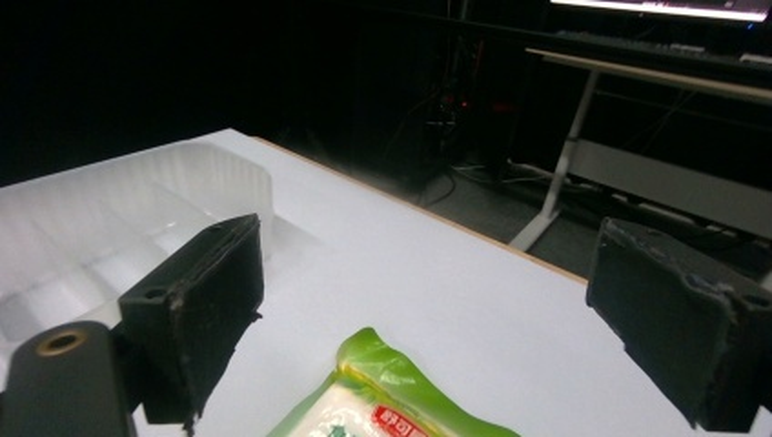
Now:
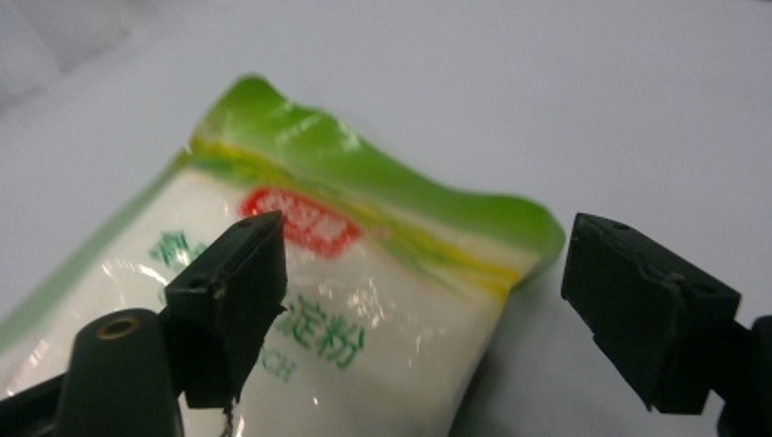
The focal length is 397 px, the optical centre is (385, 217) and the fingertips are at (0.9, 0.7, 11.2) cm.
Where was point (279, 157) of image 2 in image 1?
[383, 383]
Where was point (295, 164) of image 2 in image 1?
[392, 390]
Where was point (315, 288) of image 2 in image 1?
out of view
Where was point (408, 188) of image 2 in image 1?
[450, 414]
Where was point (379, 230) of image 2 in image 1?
out of view
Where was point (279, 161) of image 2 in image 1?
[384, 386]
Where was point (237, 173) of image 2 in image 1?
[365, 394]
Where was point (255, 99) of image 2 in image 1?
[367, 339]
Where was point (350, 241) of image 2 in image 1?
out of view
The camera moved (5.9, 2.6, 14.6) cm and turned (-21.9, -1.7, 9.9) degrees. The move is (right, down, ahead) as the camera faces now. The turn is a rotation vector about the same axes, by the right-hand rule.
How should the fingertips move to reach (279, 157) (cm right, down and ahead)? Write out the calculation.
Same point in image 1: (383, 383)
Lens distortion: small
Corrected for the turn = (383, 383) rotated by (21.9, 1.7, -9.9) degrees = (408, 220)
Disparity in x = 408 - 279 = 129 px
Pixels from centre = 408 - 385 = 23 px
Depth = (focal length * move right - pixels from centre * move ahead) / disparity = (397 * 5.9 - 23 * 14.6) / 129 = (2342.3 - 335.8) / 129 = 2006.5 / 129 = 15.6 cm
Right of the camera = (x - centre x) * depth / focal length = (279 - 385) * 15.6 / 397 = -4.2 cm
Down from the camera = (y - centre y) * depth / focal length = (157 - 217) * 15.6 / 397 = -2.4 cm
From the fingertips = (right, down, depth) - fingertips = (-4.2, -2.4, 15.6) - (0.9, 0.7, 11.2) = (-5.1, -3.1, 4.4) cm
Between the fingers? no
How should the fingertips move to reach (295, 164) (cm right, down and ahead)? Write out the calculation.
Same point in image 1: (392, 390)
Lens distortion: small
Corrected for the turn = (392, 390) rotated by (21.9, 1.7, -9.9) degrees = (418, 225)
Disparity in x = 418 - 295 = 123 px
Pixels from centre = 418 - 385 = 33 px
Depth = (focal length * move right - pixels from centre * move ahead) / disparity = (397 * 5.9 - 33 * 14.6) / 123 = (2342.3 - 481.8) / 123 = 1860.5 / 123 = 15.1 cm
Right of the camera = (x - centre x) * depth / focal length = (295 - 385) * 15.1 / 397 = -3.4 cm
Down from the camera = (y - centre y) * depth / focal length = (164 - 217) * 15.1 / 397 = -2.0 cm
From the fingertips = (right, down, depth) - fingertips = (-3.4, -2.0, 15.1) - (0.9, 0.7, 11.2) = (-4.3, -2.7, 3.9) cm
Between the fingers? no
